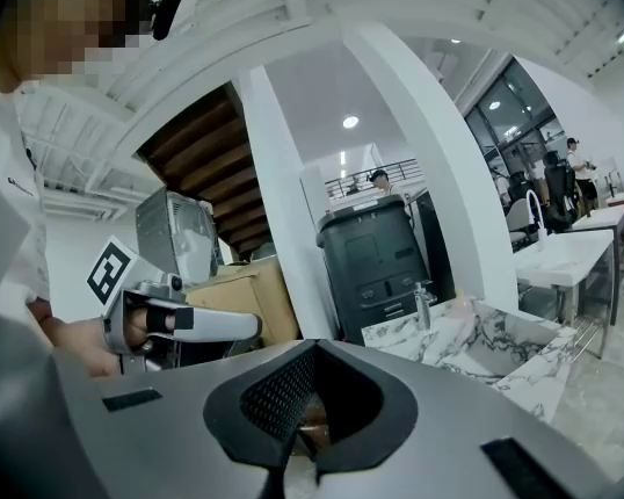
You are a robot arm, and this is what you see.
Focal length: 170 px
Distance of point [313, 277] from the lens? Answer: roughly 1144 mm
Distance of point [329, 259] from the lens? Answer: roughly 1001 mm
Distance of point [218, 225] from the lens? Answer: roughly 2481 mm
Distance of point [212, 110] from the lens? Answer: roughly 1309 mm
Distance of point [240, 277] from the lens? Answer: roughly 690 mm
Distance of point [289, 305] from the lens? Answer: roughly 913 mm
